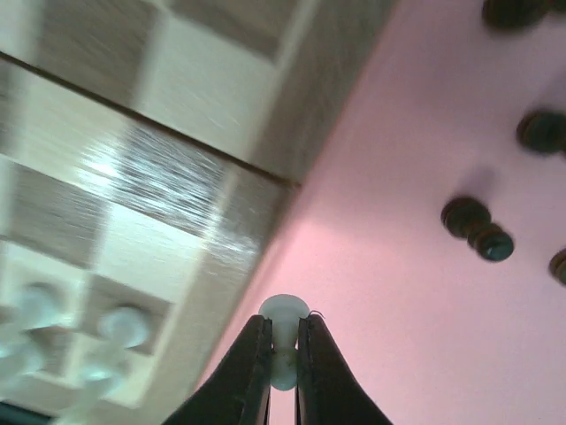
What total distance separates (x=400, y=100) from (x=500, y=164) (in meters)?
0.044

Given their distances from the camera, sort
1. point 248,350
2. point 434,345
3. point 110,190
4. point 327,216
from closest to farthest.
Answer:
1. point 248,350
2. point 110,190
3. point 327,216
4. point 434,345

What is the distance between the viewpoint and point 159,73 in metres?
0.093

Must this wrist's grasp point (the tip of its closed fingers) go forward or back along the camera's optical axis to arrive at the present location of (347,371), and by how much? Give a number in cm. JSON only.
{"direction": "back", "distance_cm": 3.3}

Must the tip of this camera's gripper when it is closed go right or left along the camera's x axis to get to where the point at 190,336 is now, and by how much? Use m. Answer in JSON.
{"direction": "left", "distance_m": 0.036}

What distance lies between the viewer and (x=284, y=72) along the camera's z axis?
0.091 m

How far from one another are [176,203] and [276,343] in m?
0.052

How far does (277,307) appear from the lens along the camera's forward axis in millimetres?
99

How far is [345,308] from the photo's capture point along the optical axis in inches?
5.87

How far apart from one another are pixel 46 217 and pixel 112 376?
0.227 ft

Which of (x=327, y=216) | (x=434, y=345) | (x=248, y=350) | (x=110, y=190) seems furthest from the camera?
(x=434, y=345)

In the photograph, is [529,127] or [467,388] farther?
[467,388]

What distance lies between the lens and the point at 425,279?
142mm

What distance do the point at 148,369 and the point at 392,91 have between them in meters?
0.140

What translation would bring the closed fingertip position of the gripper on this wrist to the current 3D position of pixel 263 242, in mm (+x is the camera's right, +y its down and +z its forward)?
(-7, -24, 18)

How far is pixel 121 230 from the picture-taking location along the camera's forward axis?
4.45 inches

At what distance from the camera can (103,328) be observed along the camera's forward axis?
13.0 cm

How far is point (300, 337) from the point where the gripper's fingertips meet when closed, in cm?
2.1

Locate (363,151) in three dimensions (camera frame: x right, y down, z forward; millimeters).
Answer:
(28, -21, 121)

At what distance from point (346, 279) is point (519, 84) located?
0.300 ft

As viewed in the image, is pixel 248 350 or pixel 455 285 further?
pixel 455 285

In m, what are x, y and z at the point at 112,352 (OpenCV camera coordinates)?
(-0.067, 0.056, 0.135)

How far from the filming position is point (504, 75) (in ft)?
0.361

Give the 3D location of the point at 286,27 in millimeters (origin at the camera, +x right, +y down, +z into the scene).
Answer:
(1, -47, 87)

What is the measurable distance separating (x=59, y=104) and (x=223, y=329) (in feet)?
0.301

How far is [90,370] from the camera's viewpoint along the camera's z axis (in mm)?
139

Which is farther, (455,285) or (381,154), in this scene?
(455,285)
